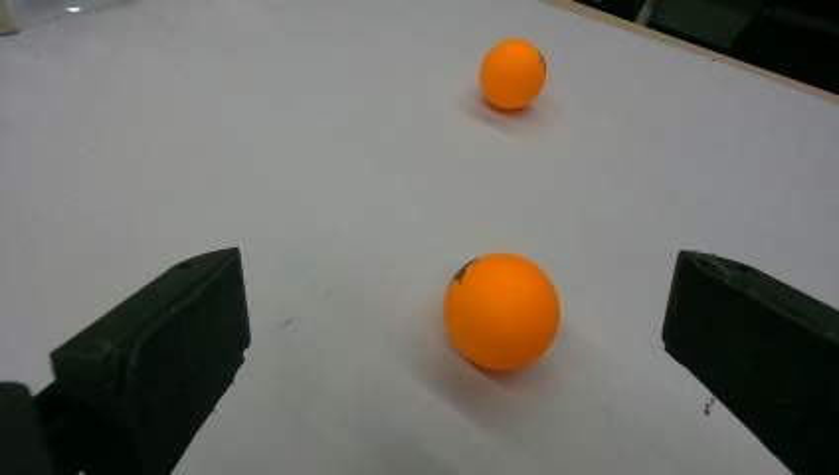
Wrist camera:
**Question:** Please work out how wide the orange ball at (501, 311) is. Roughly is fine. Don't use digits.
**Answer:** Four centimetres

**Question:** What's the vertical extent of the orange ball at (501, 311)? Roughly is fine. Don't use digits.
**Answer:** Four centimetres

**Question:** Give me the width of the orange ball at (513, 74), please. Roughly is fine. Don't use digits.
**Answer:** Four centimetres

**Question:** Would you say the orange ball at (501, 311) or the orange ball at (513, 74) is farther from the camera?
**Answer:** The orange ball at (513, 74)

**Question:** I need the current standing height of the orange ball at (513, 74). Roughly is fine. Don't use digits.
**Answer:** Four centimetres

